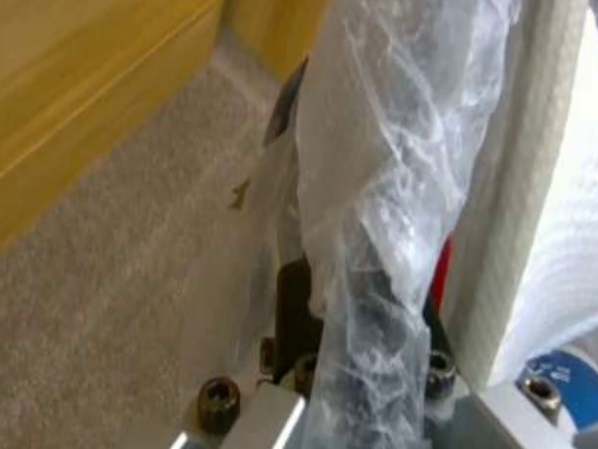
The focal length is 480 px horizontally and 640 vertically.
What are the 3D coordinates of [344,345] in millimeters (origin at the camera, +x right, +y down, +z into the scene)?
(10, 19, 99)

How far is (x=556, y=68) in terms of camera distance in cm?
11.0

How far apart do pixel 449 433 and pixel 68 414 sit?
44.9 cm

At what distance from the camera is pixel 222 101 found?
0.673m

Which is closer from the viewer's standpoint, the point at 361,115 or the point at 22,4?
the point at 361,115

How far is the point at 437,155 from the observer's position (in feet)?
0.337

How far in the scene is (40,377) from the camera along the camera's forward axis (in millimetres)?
454

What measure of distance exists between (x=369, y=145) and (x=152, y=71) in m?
0.514

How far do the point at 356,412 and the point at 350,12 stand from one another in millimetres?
70

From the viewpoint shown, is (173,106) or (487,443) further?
(173,106)

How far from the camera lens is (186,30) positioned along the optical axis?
1.928 feet

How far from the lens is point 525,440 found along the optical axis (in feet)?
0.265

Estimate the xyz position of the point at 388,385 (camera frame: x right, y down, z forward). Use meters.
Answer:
(0.019, 0.025, 0.097)

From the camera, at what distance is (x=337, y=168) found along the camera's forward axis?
0.374 feet

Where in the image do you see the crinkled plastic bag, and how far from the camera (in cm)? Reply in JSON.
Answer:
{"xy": [376, 224], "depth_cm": 10.0}

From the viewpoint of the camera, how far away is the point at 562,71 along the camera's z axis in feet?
0.360

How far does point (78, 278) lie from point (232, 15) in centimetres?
38.4
